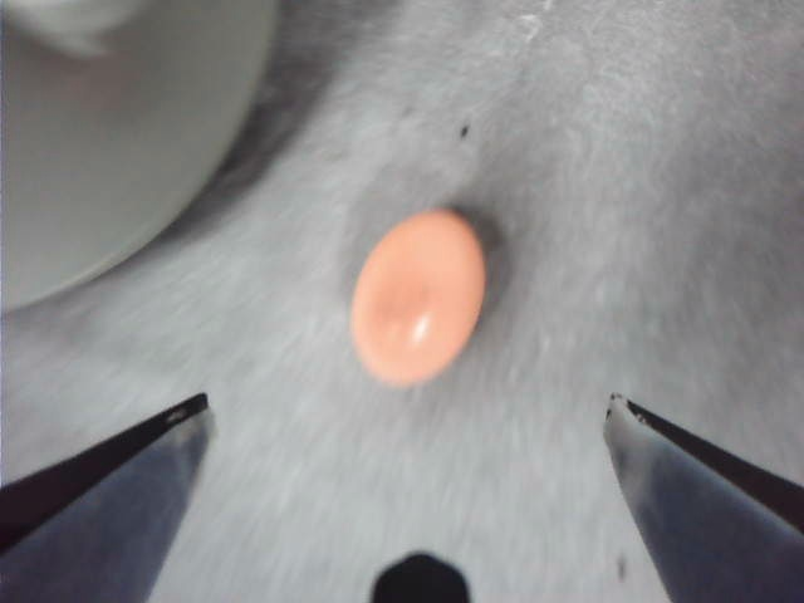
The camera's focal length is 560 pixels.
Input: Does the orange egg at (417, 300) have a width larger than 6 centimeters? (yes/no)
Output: no
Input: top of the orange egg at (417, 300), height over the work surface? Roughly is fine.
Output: around 3 centimeters
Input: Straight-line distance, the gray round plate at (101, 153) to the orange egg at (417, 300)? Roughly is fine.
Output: around 10 centimeters
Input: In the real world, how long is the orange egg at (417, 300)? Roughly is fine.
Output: around 6 centimeters
